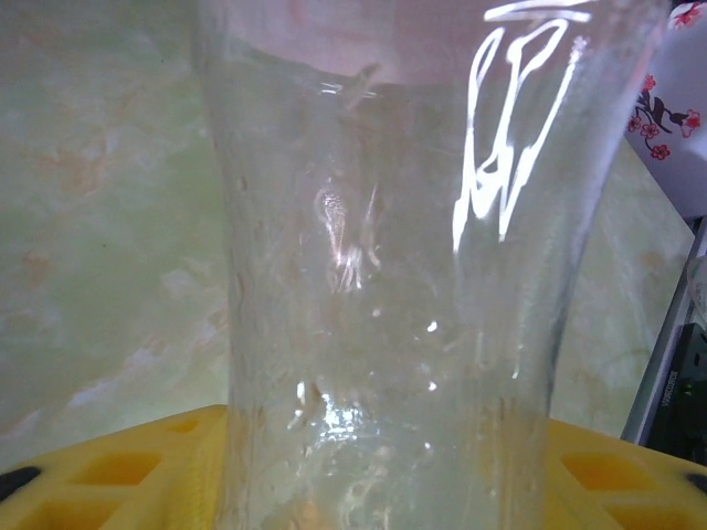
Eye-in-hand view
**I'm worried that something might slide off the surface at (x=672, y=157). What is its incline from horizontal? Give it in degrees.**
88 degrees.

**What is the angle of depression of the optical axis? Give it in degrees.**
54 degrees.

